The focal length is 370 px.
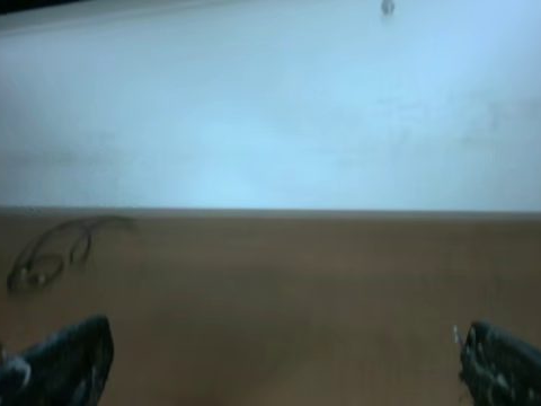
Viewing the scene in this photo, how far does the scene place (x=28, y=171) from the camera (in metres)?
0.846

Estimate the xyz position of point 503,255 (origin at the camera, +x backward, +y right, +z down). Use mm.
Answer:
(-519, 345, 78)

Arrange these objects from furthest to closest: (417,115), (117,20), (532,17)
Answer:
1. (117,20)
2. (417,115)
3. (532,17)

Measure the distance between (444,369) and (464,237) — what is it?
0.779 feet

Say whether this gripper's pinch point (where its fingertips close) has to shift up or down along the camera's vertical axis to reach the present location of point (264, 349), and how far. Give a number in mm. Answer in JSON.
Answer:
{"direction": "down", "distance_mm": 153}

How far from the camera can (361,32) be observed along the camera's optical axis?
0.498m

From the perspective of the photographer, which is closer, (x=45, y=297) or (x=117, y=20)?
(x=117, y=20)

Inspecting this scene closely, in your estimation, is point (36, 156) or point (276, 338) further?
point (36, 156)

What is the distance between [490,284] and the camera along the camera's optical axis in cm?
48.3

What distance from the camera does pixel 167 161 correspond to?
28.64 inches

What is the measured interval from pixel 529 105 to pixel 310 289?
0.409 metres

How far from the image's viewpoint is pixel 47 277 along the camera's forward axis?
2.226ft

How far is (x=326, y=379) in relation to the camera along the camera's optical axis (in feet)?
1.383

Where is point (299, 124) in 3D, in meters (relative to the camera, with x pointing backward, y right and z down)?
(-0.606, 0.049, -0.130)

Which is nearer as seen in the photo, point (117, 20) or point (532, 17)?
point (532, 17)

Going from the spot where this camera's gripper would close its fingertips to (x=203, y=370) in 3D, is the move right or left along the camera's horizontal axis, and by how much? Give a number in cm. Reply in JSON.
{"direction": "left", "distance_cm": 8.9}

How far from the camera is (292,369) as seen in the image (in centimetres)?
44.1

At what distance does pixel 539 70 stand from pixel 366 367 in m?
0.448

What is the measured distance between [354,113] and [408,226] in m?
0.212

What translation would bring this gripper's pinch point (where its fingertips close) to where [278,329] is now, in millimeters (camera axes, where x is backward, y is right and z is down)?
(-397, 7, 136)

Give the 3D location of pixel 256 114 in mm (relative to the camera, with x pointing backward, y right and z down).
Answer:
(-616, -22, -148)

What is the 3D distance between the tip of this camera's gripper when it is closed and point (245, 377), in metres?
0.394

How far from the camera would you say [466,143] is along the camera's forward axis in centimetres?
55.0

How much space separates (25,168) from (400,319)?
0.840 metres

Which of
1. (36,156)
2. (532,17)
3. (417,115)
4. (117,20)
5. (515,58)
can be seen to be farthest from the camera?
(36,156)

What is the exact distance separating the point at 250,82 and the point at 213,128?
0.114m

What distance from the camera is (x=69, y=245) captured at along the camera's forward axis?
75.2cm
